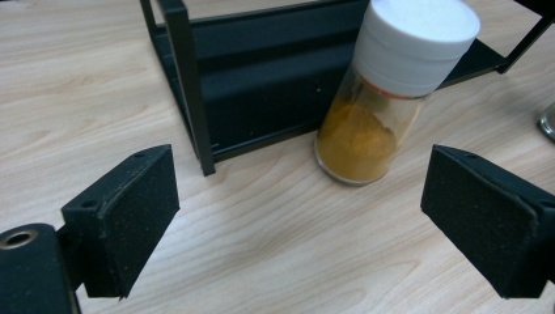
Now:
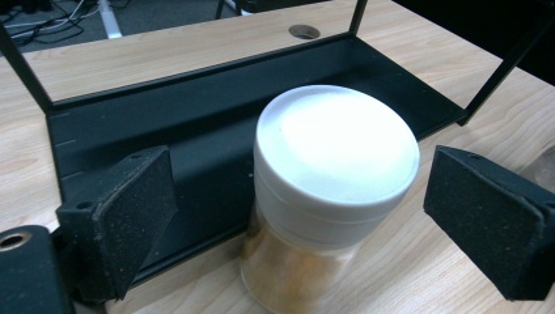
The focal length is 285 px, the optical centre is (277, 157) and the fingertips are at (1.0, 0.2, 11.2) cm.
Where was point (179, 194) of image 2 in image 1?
[264, 97]
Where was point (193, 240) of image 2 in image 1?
[276, 127]
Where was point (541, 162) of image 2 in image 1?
out of view
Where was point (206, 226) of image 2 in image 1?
[287, 120]
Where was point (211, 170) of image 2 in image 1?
[286, 84]
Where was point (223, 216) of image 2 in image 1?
[299, 115]
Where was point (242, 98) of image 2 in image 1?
[307, 35]
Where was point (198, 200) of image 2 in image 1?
[278, 103]
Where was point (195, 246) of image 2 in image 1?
[279, 131]
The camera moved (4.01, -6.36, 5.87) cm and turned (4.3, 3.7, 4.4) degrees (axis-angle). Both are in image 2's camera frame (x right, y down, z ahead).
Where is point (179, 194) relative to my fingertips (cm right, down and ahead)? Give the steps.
Match in image 1: (264, 97)
Lens distortion: small
Without the rotation = (264, 97) rotated by (-4.3, -3.7, -4.4) degrees = (242, 121)
Disparity in y = 121 - 194 = -73 px
Pixels from centre = 121 - 157 = -36 px
Depth = (focal length × move down - pixels from centre × move ahead) / disparity = (285 × (-6.36) - (-36) × 5.87) / (-73) = (-1812.6 - (-211.32)) / (-73) = -1601.28 / (-73) = 21.9 cm
Right of the camera = (x - centre x) × depth / focal length = (179 - 277) × 21.9 / 285 = -7.5 cm
Down from the camera = (y - centre y) × depth / focal length = (194 - 157) × 21.9 / 285 = 2.8 cm
From the fingertips = (right, down, depth) - fingertips = (-7.5, 2.8, 21.9) - (1.0, 0.2, 11.2) = (-8.5, 2.6, 10.7) cm
Between the fingers? no
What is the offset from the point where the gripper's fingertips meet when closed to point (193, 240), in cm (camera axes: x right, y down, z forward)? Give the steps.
Match in image 1: (276, 127)
Lens distortion: small
Without the rotation = (276, 127) rotated by (-4.3, -3.7, -4.4) degrees = (256, 149)
Disparity in y = 149 - 240 = -91 px
Pixels from centre = 149 - 157 = -8 px
Depth = (focal length × move down - pixels from centre × move ahead) / disparity = (285 × (-6.36) - (-8) × 5.87) / (-91) = (-1812.6 - (-46.96)) / (-91) = -1765.64 / (-91) = 19.4 cm
Right of the camera = (x - centre x) × depth / focal length = (193 - 277) × 19.4 / 285 = -5.7 cm
Down from the camera = (y - centre y) × depth / focal length = (240 - 157) × 19.4 / 285 = 5.6 cm
From the fingertips = (right, down, depth) - fingertips = (-5.7, 5.6, 19.4) - (1.0, 0.2, 11.2) = (-6.7, 5.4, 8.2) cm
Between the fingers? no
